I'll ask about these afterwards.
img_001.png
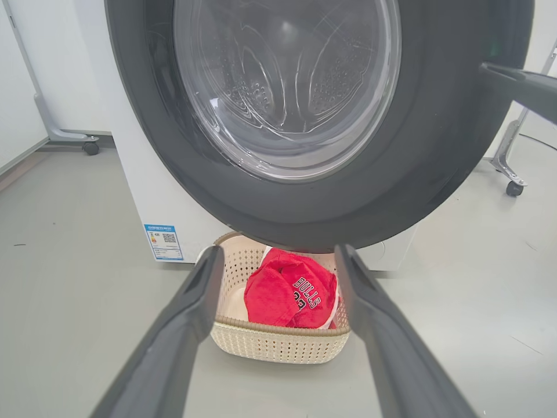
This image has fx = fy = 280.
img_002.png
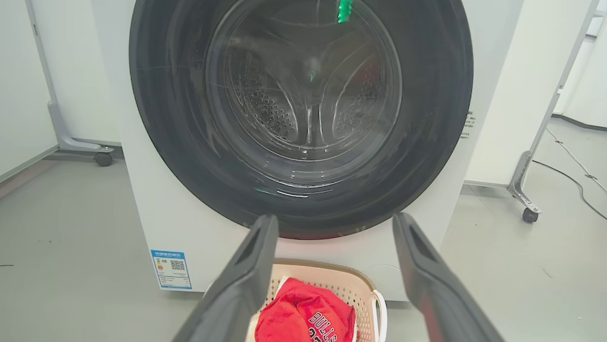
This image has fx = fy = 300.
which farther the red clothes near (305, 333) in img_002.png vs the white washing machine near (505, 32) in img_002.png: red clothes
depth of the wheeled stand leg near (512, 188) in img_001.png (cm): 96.9
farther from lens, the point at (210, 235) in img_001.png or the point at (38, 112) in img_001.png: point at (38, 112) in img_001.png
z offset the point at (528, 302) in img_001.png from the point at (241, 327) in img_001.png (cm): 24.7
